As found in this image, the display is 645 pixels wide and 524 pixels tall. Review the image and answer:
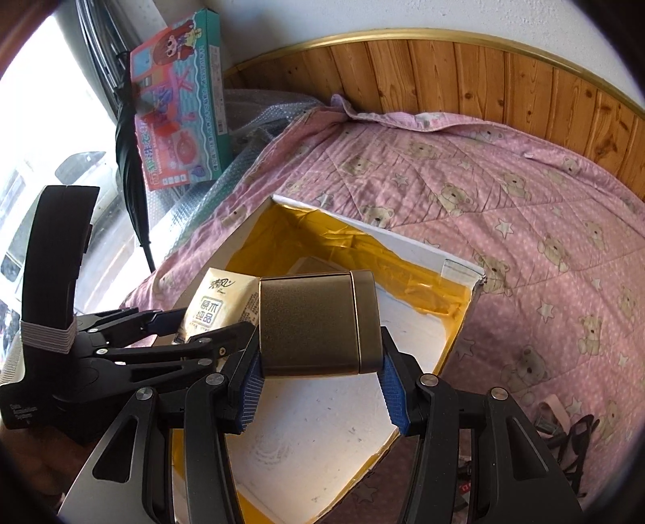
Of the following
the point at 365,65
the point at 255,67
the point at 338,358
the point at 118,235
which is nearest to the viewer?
the point at 338,358

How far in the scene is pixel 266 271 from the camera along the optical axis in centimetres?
30.5

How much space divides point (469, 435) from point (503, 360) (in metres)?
0.088

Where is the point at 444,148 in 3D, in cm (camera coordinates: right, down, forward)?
(22.8, -21.6, 37.2)

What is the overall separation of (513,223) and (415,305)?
0.652 feet

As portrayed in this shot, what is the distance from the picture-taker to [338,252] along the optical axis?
0.888ft

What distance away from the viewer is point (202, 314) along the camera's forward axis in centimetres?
16.8

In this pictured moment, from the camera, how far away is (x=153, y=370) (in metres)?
0.087

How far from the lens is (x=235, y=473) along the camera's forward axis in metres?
0.212

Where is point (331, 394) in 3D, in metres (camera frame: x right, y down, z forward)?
(0.013, 0.137, 0.244)

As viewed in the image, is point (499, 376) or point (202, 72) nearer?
point (499, 376)

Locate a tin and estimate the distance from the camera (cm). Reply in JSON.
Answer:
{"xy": [319, 323], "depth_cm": 10.0}

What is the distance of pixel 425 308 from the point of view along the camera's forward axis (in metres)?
0.245

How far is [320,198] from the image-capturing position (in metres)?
0.384

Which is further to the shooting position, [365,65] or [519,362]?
[365,65]

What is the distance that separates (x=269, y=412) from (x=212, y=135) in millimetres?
578

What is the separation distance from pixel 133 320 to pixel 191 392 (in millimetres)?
119

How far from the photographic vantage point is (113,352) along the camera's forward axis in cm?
8.9
